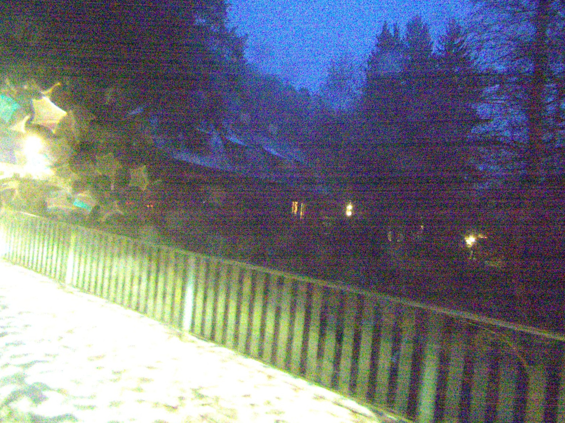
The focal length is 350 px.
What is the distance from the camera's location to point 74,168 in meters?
13.0

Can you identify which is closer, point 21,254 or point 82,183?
point 21,254

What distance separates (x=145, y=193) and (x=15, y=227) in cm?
1407

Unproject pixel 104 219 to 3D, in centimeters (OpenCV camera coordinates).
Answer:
(-532, 22, 1032)

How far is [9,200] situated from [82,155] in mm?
2871

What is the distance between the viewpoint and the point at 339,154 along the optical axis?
23.3 metres

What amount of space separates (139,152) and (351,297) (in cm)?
1908

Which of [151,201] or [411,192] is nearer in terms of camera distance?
[411,192]

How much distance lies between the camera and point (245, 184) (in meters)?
12.5

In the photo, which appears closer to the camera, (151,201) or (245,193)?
(245,193)

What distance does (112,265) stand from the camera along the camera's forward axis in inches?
429

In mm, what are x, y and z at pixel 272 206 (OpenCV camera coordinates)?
(-345, -156, 11801)

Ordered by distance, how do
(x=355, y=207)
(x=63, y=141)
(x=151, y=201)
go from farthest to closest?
1. (x=355, y=207)
2. (x=151, y=201)
3. (x=63, y=141)

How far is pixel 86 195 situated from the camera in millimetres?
10412

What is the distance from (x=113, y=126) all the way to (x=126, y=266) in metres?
4.16

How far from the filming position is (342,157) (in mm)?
24454

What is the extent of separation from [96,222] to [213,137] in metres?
13.5

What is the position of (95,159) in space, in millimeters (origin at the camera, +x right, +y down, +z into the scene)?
(-5575, -1478, 10321)

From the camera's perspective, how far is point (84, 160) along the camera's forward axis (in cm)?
1283

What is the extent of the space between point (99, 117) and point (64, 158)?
8.18 ft

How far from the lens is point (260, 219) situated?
467 inches

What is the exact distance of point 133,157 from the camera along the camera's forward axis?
892 centimetres

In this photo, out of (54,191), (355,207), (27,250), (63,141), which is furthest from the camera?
(355,207)
